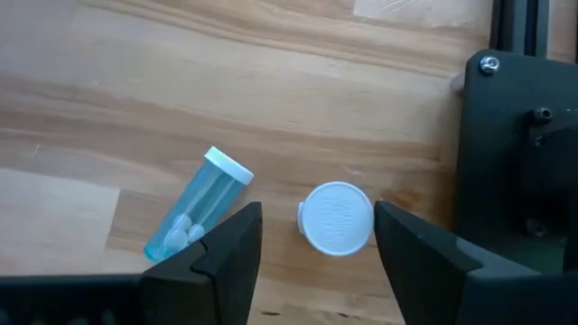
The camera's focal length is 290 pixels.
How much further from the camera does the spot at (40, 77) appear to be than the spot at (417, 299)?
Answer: 9.4 cm
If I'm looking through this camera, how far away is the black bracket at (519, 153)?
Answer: 14.0 cm
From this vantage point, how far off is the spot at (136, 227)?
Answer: 15.8 cm
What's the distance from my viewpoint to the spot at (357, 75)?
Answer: 17.6 cm
